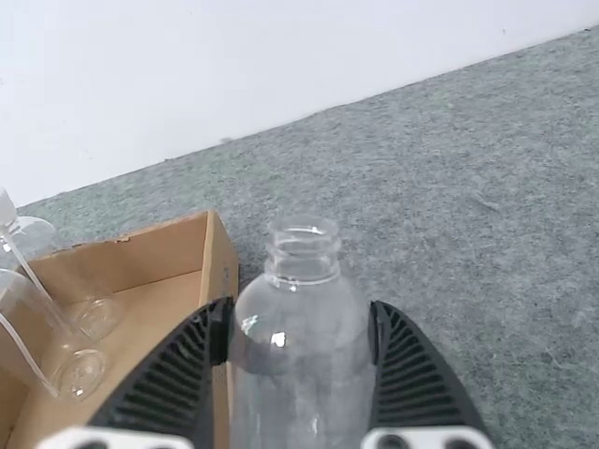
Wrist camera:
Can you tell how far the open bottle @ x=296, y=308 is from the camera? Approximately 11.1 centimeters
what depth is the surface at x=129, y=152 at Approximately 47.2 centimeters
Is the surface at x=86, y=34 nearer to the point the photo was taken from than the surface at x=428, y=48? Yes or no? Yes
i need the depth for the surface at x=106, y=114 Approximately 44.2 centimeters
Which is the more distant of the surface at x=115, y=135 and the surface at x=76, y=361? The surface at x=115, y=135
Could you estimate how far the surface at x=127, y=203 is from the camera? Approximately 43.6 centimeters
